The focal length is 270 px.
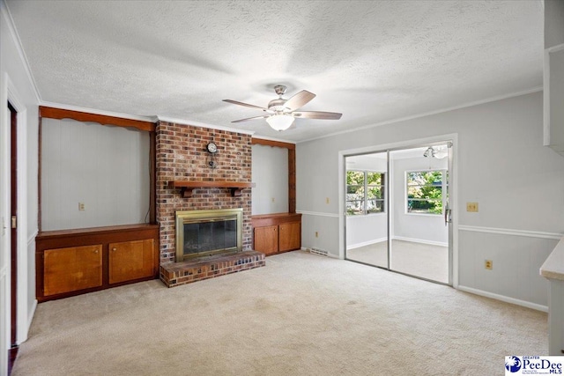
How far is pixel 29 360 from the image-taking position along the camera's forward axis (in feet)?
6.95

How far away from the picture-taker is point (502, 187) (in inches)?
127

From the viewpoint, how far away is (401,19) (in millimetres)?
1758

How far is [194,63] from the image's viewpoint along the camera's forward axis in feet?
7.75

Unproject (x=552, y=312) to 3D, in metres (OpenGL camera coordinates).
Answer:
(1.32, -0.61, -1.33)

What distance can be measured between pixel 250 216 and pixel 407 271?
281 centimetres

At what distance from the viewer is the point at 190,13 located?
1693 mm

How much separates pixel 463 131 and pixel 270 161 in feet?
11.8

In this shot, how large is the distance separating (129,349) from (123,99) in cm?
271

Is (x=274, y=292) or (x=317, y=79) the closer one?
(x=317, y=79)

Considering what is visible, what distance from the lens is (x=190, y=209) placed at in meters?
4.38

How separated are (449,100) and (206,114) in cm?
324

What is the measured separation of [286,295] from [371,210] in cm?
357

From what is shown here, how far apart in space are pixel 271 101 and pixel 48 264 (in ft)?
10.6

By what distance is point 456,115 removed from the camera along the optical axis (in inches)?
142

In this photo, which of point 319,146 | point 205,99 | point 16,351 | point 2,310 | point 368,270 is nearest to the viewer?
point 2,310

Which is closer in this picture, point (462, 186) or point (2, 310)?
point (2, 310)

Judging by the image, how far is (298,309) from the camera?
2996 mm

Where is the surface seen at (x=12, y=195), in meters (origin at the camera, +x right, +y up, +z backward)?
(-2.28, -0.06, -2.30)

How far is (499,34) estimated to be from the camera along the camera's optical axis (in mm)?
1935

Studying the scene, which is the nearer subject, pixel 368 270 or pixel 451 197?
pixel 451 197

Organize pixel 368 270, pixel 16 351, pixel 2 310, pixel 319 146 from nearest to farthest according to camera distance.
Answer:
pixel 2 310 → pixel 16 351 → pixel 368 270 → pixel 319 146

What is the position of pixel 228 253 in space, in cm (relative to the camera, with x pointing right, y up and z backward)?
(-92, -113, -470)
